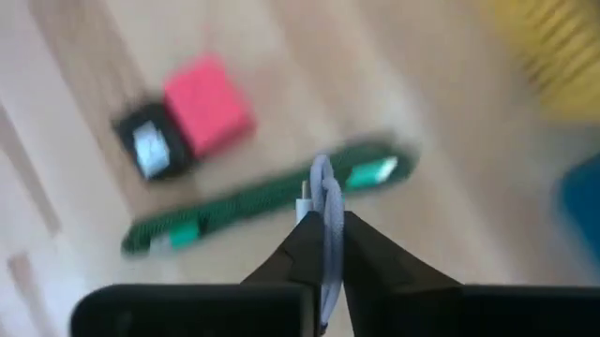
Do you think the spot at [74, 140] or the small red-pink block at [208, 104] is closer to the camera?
the small red-pink block at [208, 104]

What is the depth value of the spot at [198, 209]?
17.6 centimetres

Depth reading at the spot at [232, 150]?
17.8 centimetres

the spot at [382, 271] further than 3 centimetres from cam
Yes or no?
yes

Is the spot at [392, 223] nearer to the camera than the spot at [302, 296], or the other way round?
the spot at [302, 296]

